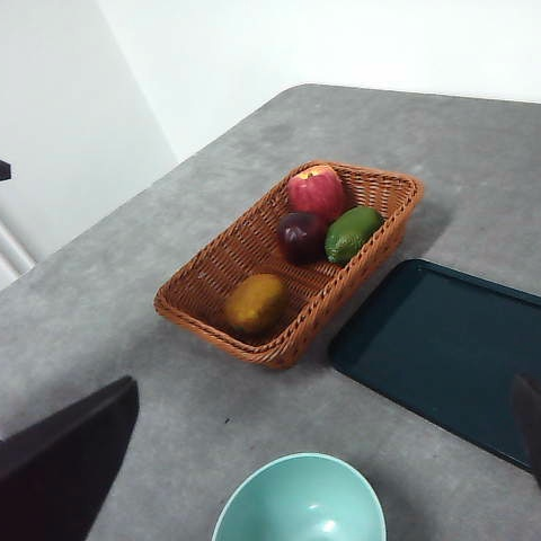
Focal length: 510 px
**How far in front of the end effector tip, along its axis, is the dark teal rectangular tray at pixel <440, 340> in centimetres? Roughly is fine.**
Approx. 32 centimeters.

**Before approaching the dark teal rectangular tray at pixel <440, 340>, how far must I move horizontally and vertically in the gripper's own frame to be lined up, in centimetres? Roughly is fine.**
11 centimeters right, then 17 centimeters down.

